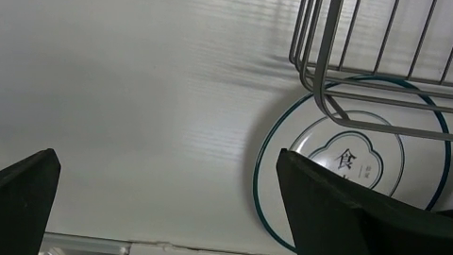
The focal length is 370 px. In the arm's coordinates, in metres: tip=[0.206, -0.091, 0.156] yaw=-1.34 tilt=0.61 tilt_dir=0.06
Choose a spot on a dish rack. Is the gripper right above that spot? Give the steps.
Dish rack: at (390, 8)
Going straight down, the gripper lands at: (150, 83)
Gap right in the picture: about 0.193 m
Gap up in the picture: about 0.056 m
Picture right, in the arm's axes = (cos(yaw), sin(yaw)) = (cos(-1.34), sin(-1.34)) = (0.229, -0.973)
Picture up, in the arm's axes = (-sin(yaw), cos(yaw)) = (0.973, 0.229)
Move = gap right * picture right + gap up * picture up = 0.193 * (0.229, -0.973) + 0.056 * (0.973, 0.229) = (0.099, -0.175) m
Target = tip + move = (0.206, -0.091) + (0.099, -0.175) = (0.305, -0.266) m
Distance to move = sqrt(0.099^2 + (-0.175)^2) = 0.201 m
Lined up (within 0.02 m)? 0.201 >= 0.02, so no
